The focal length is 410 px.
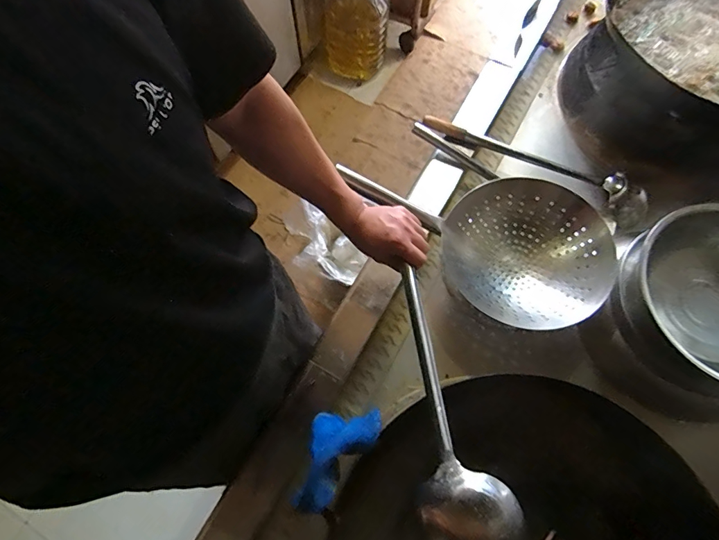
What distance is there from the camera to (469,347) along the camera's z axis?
0.80m

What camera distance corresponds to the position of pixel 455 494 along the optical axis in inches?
17.78

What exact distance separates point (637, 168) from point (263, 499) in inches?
37.69

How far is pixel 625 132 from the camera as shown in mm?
879

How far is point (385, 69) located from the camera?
2.14 m

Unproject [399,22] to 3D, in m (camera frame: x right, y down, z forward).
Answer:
(0.198, -1.211, 2.029)

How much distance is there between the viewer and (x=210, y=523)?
0.65 meters

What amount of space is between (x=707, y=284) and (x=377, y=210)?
59.4 cm

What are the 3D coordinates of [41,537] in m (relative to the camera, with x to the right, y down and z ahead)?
(-1.035, 0.871, 1.324)

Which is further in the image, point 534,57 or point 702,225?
point 534,57

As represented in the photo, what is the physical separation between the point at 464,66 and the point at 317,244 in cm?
141.2

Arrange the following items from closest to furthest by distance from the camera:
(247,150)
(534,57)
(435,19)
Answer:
(247,150), (534,57), (435,19)

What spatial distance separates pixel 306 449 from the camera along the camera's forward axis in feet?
2.24

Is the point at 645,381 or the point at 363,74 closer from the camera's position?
the point at 645,381

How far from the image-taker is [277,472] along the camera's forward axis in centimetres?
67.6

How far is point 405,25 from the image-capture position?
6.647ft

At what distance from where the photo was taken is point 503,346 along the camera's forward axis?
2.607 feet

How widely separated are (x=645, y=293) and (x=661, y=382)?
6.40 inches

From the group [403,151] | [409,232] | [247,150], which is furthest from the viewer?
[403,151]

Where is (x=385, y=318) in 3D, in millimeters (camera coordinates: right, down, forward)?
(51, 97, 823)

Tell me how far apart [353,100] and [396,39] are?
399 mm

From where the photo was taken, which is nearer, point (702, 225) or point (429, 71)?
point (702, 225)

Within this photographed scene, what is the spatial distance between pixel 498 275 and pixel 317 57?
1697mm
